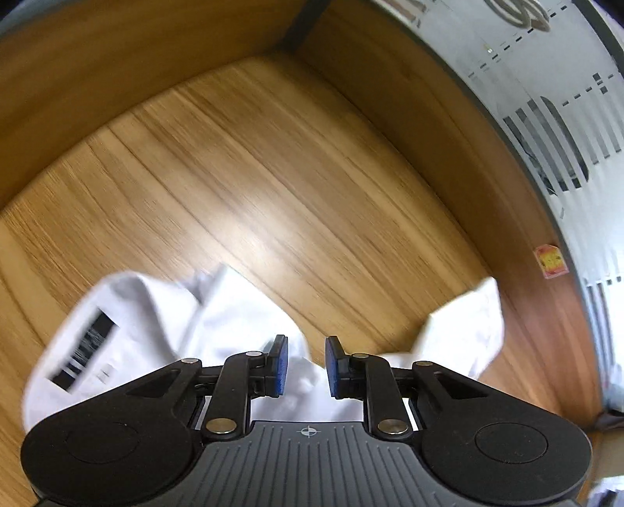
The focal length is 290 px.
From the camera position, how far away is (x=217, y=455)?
0.156 feet

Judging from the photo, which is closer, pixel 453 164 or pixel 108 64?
pixel 108 64

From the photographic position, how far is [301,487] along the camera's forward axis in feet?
0.134

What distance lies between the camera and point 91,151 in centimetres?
17.0

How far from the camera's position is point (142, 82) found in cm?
17.2

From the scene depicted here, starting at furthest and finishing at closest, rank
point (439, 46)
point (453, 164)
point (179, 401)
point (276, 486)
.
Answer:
point (453, 164) → point (439, 46) → point (179, 401) → point (276, 486)

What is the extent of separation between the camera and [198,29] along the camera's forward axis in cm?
16.9

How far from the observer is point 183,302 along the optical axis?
0.168m

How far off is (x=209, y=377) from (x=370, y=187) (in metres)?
0.269

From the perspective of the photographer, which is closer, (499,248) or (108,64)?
(108,64)

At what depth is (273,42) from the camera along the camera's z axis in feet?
0.902

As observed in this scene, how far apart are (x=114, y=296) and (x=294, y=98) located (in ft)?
0.879

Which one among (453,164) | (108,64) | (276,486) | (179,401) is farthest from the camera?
(453,164)

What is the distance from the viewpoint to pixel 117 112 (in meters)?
0.175

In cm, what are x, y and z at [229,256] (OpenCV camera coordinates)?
(-6.0, -0.7, 20.7)

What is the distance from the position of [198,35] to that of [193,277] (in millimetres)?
208

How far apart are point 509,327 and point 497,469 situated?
0.434 meters

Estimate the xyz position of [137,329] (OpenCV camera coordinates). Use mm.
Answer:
(-109, 40, 157)

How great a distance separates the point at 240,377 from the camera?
0.266 feet

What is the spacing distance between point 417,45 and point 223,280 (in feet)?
0.984

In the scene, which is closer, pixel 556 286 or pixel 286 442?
pixel 286 442

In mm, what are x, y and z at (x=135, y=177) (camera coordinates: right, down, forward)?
(-135, -68, 187)
